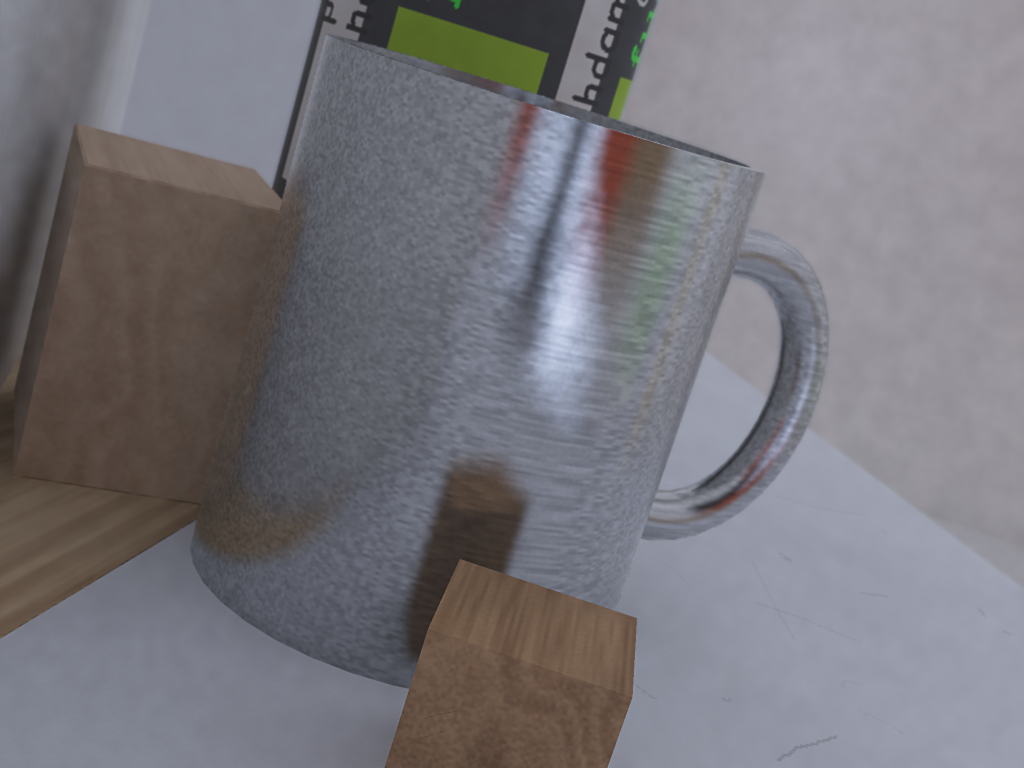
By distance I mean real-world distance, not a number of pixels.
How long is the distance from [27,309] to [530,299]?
0.153 meters

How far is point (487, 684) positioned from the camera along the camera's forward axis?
6.88 inches

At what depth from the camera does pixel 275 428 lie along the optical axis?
218mm

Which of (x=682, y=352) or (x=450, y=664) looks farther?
(x=682, y=352)

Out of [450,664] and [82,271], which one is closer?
[450,664]

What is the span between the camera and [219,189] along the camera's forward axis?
252mm

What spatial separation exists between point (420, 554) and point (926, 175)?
307.4 centimetres

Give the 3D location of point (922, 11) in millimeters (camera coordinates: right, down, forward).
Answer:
(910, -826, 3028)

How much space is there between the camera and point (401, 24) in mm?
292

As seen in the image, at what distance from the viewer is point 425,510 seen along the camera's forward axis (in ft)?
0.688

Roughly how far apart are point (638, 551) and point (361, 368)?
0.127 meters

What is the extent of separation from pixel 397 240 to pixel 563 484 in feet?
0.151

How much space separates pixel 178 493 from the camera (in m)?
0.260

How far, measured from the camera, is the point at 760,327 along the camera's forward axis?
3.212m

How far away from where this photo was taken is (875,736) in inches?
10.05

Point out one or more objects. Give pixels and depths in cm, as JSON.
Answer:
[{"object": "mug", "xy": [481, 357], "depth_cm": 20.4}]

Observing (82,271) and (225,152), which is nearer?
(82,271)

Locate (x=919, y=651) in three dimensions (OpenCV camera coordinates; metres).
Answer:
(0.092, 0.061, 0.309)
